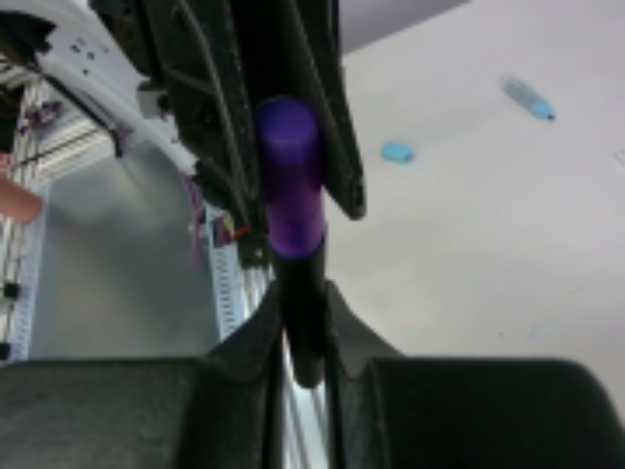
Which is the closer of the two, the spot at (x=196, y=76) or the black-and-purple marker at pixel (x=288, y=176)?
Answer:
black-and-purple marker at pixel (x=288, y=176)
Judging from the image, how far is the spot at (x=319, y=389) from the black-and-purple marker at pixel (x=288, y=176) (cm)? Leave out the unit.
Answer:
42.5
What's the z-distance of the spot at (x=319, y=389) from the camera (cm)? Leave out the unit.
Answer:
45.8
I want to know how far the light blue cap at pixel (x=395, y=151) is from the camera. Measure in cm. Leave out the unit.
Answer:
55.4
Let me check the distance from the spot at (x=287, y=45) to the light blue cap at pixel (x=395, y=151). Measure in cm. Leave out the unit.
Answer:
47.6
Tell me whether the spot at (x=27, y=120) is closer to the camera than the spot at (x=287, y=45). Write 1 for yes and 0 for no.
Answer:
0
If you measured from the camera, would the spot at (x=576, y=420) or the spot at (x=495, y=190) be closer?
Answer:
spot at (x=576, y=420)
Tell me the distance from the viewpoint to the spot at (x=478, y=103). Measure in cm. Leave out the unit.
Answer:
56.6
